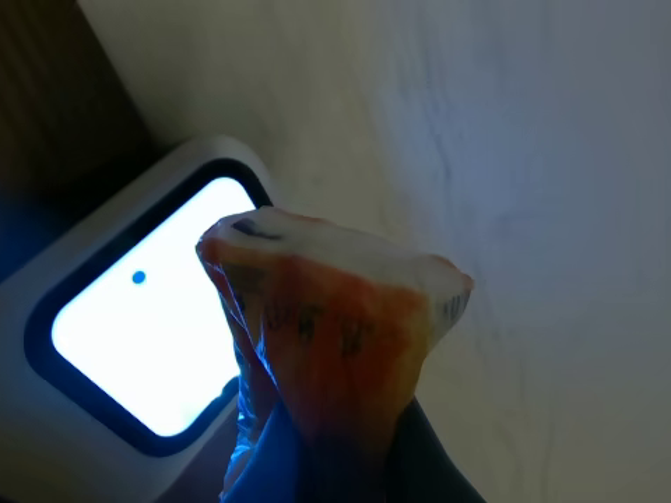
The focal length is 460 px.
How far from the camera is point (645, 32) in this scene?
14.1cm

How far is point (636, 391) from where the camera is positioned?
228mm

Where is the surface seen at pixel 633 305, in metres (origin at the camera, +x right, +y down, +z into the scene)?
(0.132, 0.024, 0.199)

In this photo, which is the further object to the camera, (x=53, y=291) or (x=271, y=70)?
(x=271, y=70)

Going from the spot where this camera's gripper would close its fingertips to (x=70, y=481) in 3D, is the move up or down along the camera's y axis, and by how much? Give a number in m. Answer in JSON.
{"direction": "down", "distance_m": 0.034}

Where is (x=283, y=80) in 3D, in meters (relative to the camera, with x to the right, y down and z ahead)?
(-0.022, -0.073, 0.192)

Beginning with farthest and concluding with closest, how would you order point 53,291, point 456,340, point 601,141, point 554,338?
point 456,340, point 554,338, point 601,141, point 53,291

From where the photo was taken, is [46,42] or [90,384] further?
[46,42]

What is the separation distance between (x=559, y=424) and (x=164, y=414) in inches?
8.81

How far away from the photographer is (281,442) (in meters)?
0.068

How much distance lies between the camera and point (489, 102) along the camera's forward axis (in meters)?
0.169

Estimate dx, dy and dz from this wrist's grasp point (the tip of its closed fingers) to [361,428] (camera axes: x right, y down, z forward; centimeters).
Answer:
(0.4, -1.0, -3.4)

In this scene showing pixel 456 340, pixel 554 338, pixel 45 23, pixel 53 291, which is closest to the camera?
pixel 53 291

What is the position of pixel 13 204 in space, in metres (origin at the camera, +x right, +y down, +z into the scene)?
(-0.123, -0.018, 0.171)

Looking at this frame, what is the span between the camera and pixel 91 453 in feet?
0.436

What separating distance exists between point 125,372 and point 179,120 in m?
0.133

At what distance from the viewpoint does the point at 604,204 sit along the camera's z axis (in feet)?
0.582

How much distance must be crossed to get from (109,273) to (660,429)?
0.277 metres

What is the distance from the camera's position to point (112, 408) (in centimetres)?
13.3

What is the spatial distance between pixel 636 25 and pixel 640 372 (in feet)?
0.530

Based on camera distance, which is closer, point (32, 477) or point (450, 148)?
point (32, 477)

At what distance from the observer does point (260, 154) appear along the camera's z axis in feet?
0.717

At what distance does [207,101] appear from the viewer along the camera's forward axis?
0.690 ft

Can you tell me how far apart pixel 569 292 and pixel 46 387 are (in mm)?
204

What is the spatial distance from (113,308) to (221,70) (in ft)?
0.393

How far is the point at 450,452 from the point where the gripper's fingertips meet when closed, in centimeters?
26.0

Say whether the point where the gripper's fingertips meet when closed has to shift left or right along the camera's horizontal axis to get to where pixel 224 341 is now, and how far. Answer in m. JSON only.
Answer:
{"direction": "left", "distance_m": 0.038}
